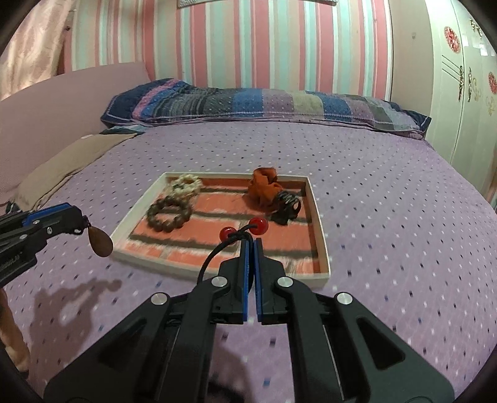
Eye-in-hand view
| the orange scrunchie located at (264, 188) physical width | 2.1 inches. |
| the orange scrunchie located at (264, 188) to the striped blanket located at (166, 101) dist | 42.5 inches. |
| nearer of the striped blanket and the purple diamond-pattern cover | The purple diamond-pattern cover. |
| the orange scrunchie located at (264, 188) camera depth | 13.1 inches. |
